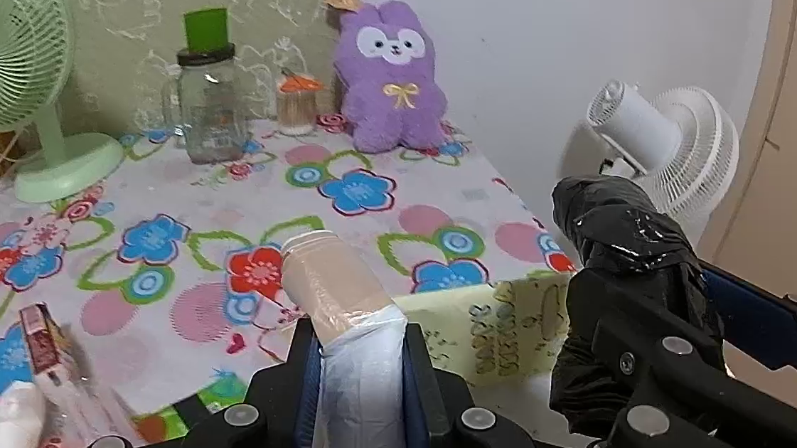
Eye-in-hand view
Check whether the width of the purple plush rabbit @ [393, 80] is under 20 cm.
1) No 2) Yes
2) Yes
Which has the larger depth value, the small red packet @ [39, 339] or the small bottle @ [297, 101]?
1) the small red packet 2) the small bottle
2) the small bottle
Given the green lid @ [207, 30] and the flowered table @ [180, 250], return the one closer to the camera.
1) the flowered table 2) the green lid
1) the flowered table
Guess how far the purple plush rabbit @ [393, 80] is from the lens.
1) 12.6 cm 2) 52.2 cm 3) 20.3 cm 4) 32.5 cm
2) 52.2 cm
